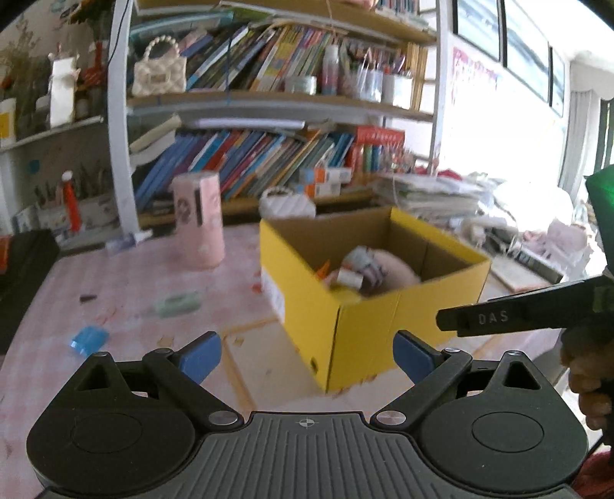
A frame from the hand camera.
1. Depth to the point at column 266, row 75, please. Roughly is fine.
0.62 meters
2. Pick the farther one: the point at column 409, row 365 or the point at column 438, row 156.
the point at column 438, row 156
3. Estimate the camera's range to the point at column 140, row 51. Roughly is fine.
0.43 meters
4. Say which is nearer to the lens: the point at column 210, row 215 or the point at column 532, row 420.
the point at column 532, row 420
5. Could you work out the distance between the point at column 532, row 420 and the point at column 409, row 365? Roughly is fine.
0.07 meters
6. the depth at the point at column 301, row 469? Roughly is fine.
0.04 meters
7. Report the point-to-point distance between the point at column 301, row 469 and the point at column 438, row 156. Roughly is fine.
1.03 meters
